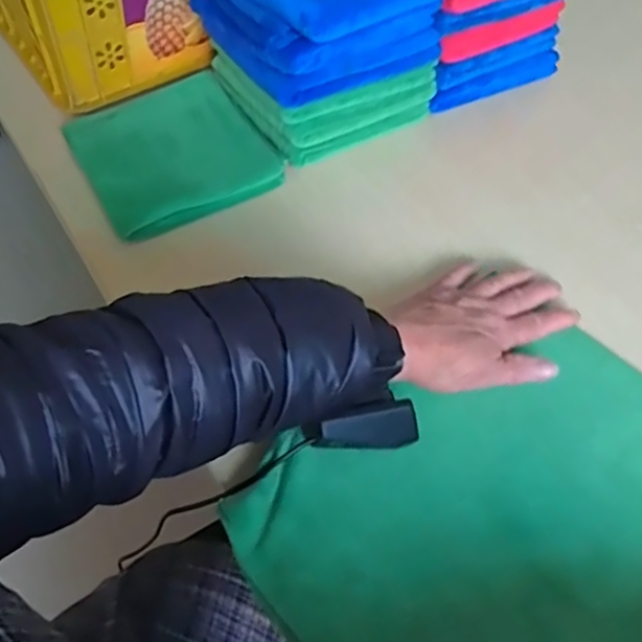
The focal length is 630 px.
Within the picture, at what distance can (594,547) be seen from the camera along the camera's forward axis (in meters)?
0.428

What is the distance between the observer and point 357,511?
42.7 centimetres

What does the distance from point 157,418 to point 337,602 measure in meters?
0.176

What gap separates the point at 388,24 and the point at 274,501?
423 mm

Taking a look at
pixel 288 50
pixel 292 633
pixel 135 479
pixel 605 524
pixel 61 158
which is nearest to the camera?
pixel 135 479

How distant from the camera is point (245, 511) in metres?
0.406

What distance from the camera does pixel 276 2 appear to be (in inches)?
21.22

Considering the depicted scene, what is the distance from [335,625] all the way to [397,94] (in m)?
0.487

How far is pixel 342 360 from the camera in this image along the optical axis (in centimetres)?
38.1

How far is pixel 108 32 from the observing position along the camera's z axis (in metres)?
0.637

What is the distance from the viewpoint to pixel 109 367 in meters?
0.296

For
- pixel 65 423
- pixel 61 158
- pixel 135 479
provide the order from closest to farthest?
pixel 65 423, pixel 135 479, pixel 61 158

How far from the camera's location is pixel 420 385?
17.90 inches

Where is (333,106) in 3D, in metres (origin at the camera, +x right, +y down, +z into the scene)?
(0.010, -0.205, 0.600)

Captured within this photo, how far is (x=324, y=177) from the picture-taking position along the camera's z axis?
0.637 m

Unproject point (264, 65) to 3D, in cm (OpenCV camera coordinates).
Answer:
(-5.2, -23.0, 55.5)

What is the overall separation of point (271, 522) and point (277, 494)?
0.060 feet

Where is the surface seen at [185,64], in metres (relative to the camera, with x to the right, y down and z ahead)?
(-0.164, -0.311, 0.736)

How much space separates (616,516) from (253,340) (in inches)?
10.55

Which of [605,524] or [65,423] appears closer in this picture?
[65,423]

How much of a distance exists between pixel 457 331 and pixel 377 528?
150 mm

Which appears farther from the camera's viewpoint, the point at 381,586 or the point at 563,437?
the point at 563,437

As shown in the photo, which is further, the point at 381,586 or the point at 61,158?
the point at 61,158
